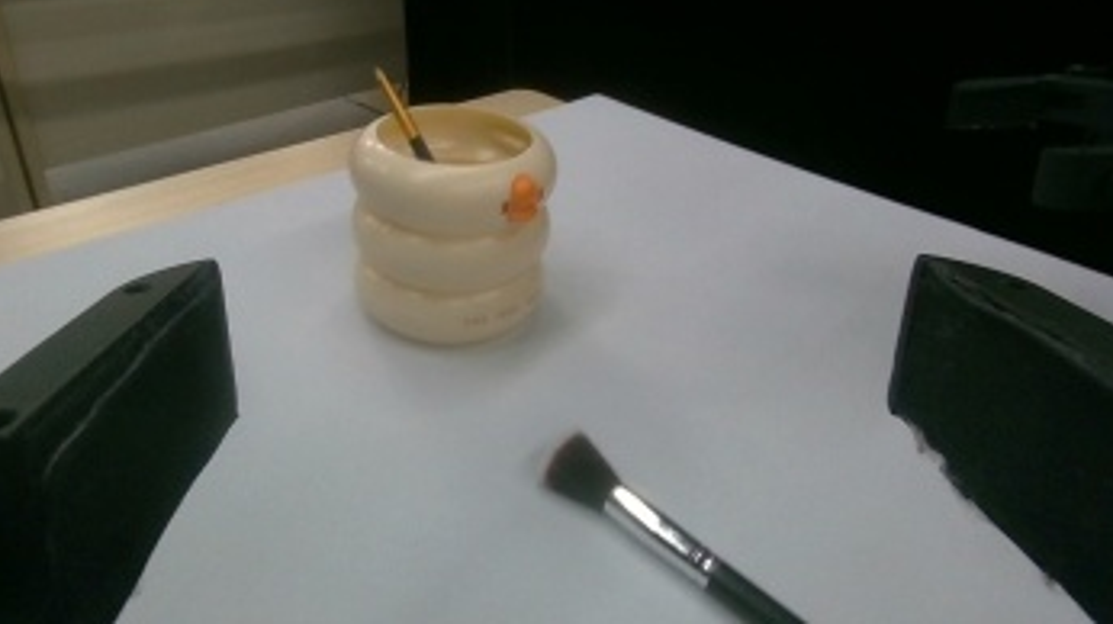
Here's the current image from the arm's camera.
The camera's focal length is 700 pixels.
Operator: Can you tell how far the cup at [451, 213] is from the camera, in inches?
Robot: ~12.2 inches
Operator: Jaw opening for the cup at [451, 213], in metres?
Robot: ~0.096 metres
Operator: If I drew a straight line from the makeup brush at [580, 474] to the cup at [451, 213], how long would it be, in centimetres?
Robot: ~12.2 centimetres
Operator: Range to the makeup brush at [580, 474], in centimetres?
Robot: ~27.2 centimetres
